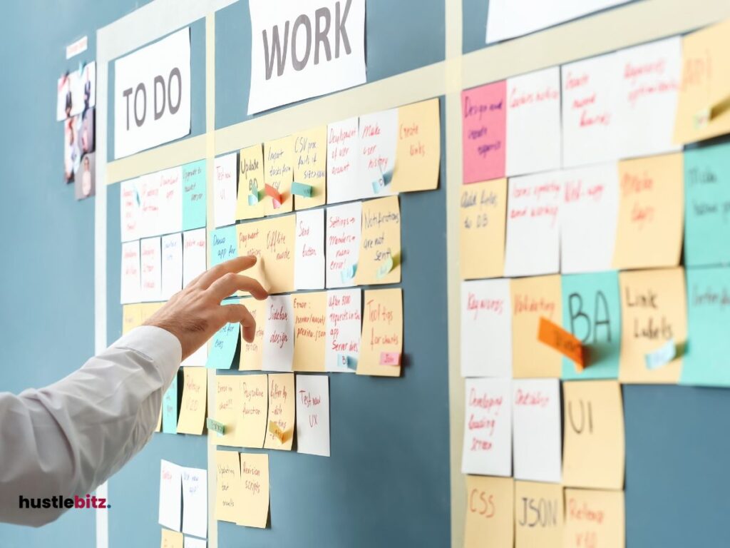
What's the depth of the small photograph at (85, 178) in this frame?
1431mm
Distance of the pink sticky note at (484, 131) from the lens?
965mm
From the viewpoint of this shot, is the teal sticky note at (593, 322) under 2000mm away?
yep
Which is further off, the spot at pixel (671, 220) or the spot at pixel (422, 349)?
the spot at pixel (422, 349)
How far off is the white sticky note at (648, 97) from whoever took this picture?
872mm
Depth to the beige sticky note at (649, 212), please.
868mm
I want to know how far the spot at pixel (450, 457) is from the camera.
977mm
Judging from the image, how far is the pink sticky note at (484, 131) from the teal sticky note at (593, 322)?
180mm
